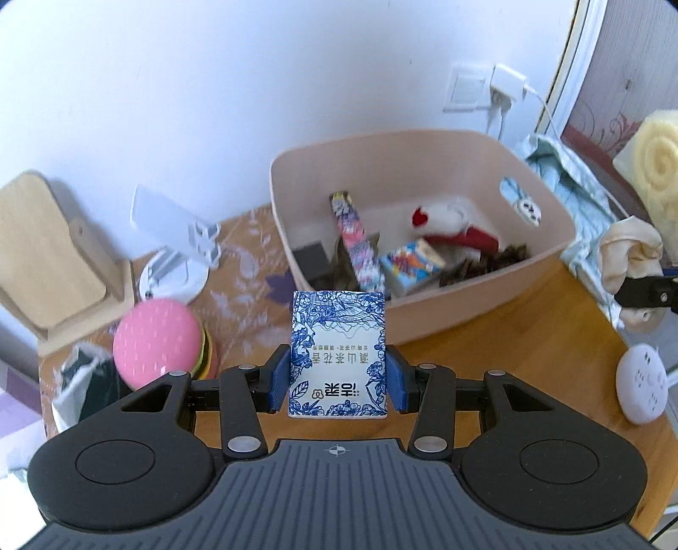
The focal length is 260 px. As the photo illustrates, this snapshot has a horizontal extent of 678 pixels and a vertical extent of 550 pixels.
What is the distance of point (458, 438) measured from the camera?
22.0 centimetres

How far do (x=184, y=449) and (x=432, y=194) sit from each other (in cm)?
44.0

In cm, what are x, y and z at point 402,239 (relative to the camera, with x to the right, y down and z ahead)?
(8.9, -5.9, 35.1)

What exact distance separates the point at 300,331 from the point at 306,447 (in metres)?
0.08

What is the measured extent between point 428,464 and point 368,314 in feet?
0.29

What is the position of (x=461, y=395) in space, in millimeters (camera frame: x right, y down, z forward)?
(45, 41, 81)

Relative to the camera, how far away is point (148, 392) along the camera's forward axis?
0.07 metres

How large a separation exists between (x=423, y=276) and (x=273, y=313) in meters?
0.18

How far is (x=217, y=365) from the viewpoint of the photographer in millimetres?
264

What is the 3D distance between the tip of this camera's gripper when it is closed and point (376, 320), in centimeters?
2.5

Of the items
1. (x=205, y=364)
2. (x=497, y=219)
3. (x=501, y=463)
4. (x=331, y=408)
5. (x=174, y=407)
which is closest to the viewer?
(x=501, y=463)

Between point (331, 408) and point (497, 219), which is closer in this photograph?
point (331, 408)

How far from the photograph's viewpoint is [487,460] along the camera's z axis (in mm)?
44

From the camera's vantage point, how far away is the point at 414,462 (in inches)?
1.94

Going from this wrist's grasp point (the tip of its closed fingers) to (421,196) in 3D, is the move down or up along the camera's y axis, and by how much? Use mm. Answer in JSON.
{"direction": "up", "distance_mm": 173}

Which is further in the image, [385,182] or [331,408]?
[385,182]

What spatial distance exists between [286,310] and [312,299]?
7.38 inches

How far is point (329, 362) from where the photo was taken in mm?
123

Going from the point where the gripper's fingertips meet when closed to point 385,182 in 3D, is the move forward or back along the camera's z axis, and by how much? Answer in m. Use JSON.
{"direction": "forward", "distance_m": 0.230}

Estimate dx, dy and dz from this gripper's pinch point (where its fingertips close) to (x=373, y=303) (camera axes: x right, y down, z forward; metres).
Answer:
(0.019, -0.024, 0.005)

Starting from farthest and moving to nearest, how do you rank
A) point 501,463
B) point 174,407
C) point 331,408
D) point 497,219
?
1. point 497,219
2. point 331,408
3. point 174,407
4. point 501,463

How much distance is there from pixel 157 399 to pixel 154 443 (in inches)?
1.21

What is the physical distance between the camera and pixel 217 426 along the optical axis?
0.23 meters

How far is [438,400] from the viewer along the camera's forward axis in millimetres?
72

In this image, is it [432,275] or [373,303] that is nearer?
[373,303]

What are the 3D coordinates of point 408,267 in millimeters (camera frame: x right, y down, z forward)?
(80, -16, 289)

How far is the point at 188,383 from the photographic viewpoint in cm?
7.9
